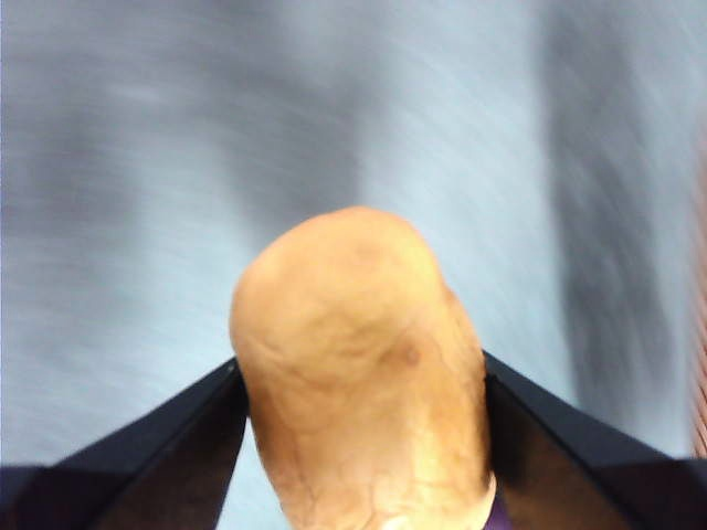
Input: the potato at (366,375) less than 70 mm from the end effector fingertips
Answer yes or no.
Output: Yes
